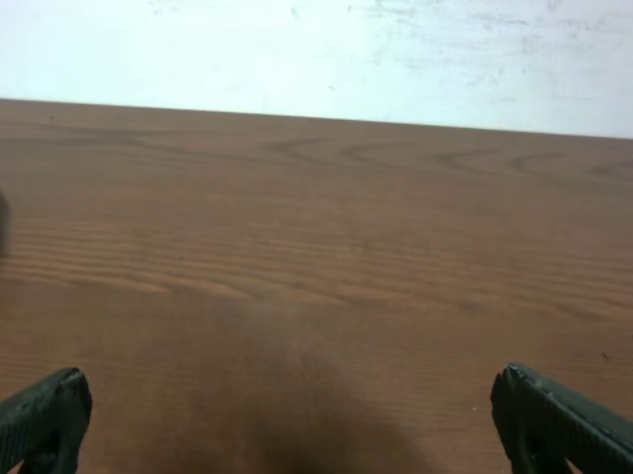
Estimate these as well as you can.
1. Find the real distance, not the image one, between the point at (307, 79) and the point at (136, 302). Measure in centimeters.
Roughly 38.6 centimeters.
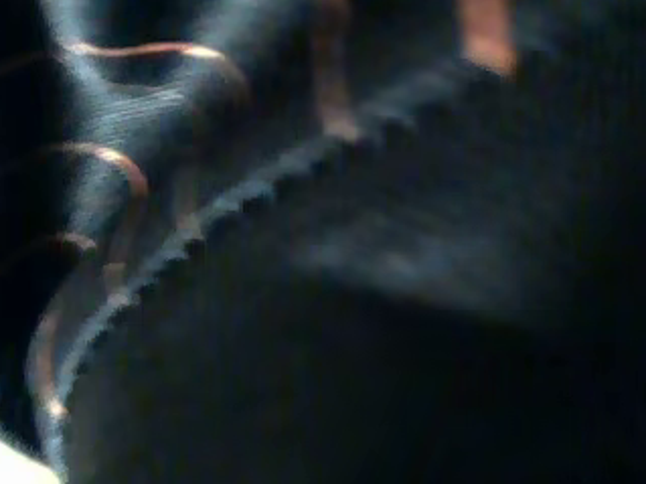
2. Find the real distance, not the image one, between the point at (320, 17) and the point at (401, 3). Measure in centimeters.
Roughly 1.0 centimeters.
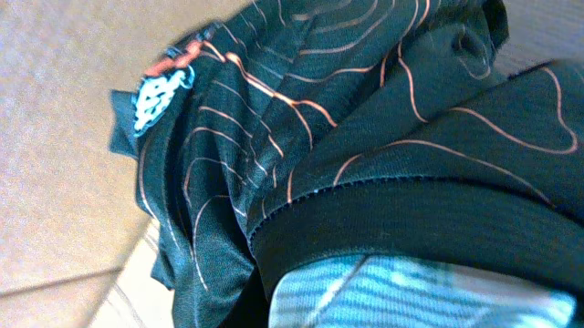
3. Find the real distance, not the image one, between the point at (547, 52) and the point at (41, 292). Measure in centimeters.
Roughly 47.2 centimeters.
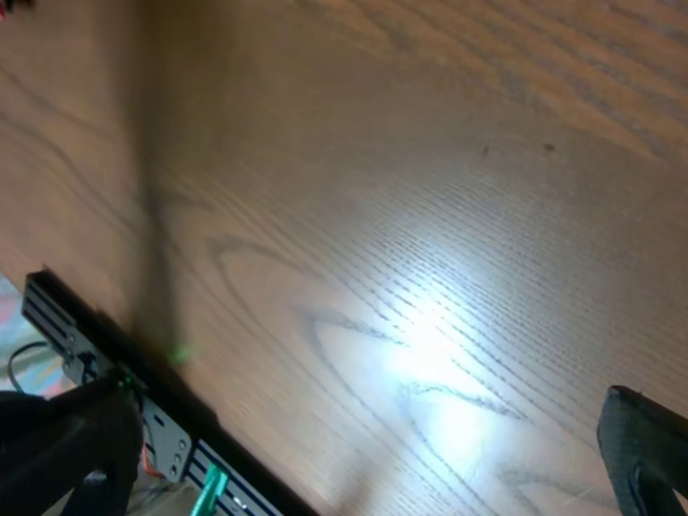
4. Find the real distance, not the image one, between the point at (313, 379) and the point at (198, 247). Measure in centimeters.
Roughly 16.3 centimeters.
